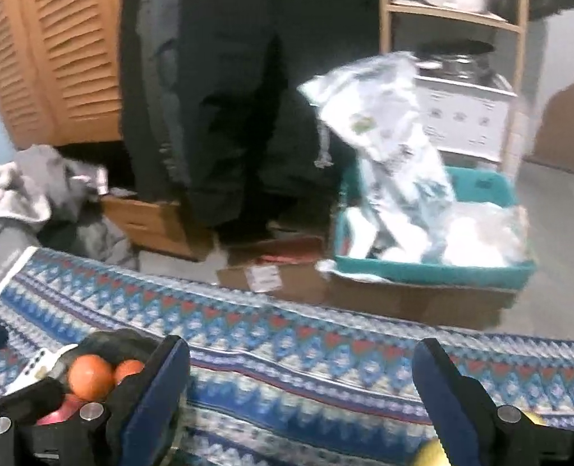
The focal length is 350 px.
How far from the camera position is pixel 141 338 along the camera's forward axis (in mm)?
424

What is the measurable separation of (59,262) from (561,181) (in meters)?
1.82

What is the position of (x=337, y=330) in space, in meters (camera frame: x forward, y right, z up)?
(0.403, 0.060, -0.117)

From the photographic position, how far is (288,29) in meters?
0.50

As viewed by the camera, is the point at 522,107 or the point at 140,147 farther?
the point at 522,107

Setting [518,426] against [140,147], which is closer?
[518,426]

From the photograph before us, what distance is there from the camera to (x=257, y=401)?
34.5 cm

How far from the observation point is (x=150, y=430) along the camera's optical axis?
7.6cm

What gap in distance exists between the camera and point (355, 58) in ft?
1.89

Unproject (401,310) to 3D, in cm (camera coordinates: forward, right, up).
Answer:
(57.9, 20.2, -13.7)

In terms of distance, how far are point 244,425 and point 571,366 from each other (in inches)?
16.24

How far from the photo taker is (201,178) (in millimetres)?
616

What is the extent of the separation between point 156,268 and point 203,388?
757 millimetres

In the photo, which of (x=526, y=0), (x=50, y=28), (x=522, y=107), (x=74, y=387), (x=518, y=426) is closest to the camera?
(x=518, y=426)

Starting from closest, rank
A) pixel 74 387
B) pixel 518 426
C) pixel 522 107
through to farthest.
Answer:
pixel 518 426
pixel 74 387
pixel 522 107

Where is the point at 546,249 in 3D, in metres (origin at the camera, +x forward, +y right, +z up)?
(0.936, 0.878, -0.044)

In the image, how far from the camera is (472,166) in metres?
0.68

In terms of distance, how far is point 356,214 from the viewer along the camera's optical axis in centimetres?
64.3

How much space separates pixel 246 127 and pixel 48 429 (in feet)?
1.91

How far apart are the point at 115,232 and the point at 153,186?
1.326ft

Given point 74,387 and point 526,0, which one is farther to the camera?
point 526,0

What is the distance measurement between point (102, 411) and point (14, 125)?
1.31m

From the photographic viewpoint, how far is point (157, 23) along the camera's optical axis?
0.49 metres
